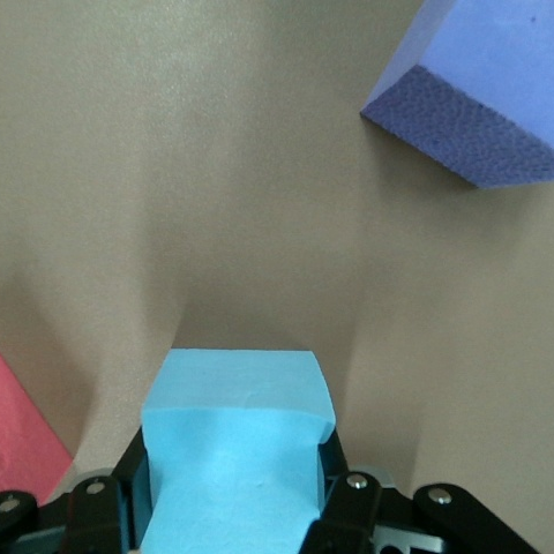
If this photo were printed on thin paper and viewed through the back against a light, would the light blue block at [236, 446] appear to the left or right of the purple block at [506, 91]? right
If you subtract the horizontal image position of the purple block at [506, 91] from that of the light blue block at [236, 446], measured from the left edge, is the result positive? no
